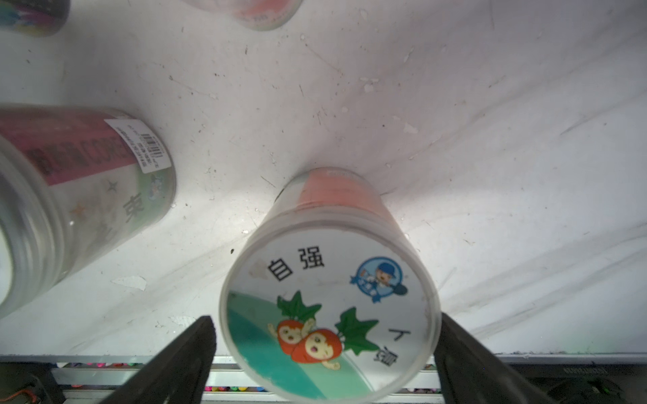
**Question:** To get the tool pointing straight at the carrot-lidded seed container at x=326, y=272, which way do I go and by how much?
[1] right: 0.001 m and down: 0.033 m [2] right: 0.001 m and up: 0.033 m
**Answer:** 2

